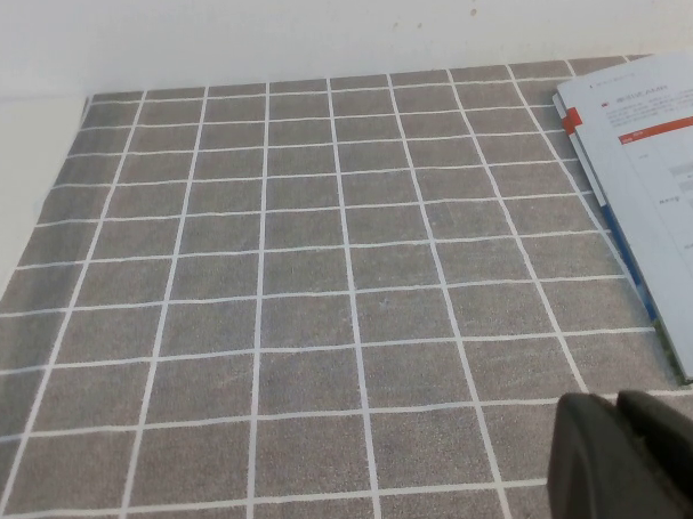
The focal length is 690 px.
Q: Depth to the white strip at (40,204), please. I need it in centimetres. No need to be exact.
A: Depth: 45cm.
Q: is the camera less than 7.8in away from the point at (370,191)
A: No.
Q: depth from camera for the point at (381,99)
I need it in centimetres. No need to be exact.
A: Its depth is about 56cm.
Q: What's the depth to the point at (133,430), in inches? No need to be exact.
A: Close to 12in.
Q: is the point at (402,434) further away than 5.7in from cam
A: Yes.
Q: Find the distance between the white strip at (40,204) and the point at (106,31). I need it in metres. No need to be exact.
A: 0.18m or so.
